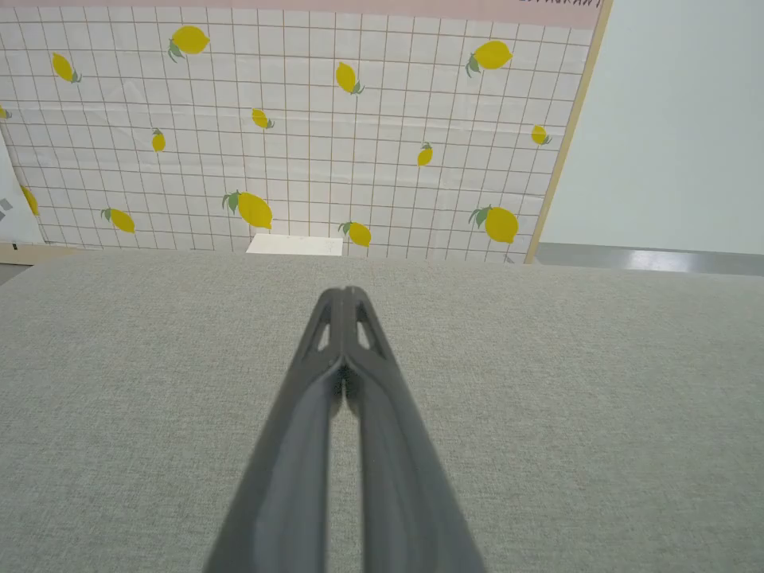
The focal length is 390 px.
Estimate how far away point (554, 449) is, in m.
0.22
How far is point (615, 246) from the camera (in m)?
1.11
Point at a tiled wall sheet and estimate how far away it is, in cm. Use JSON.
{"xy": [360, 126], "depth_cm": 80.9}
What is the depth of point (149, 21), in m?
0.73
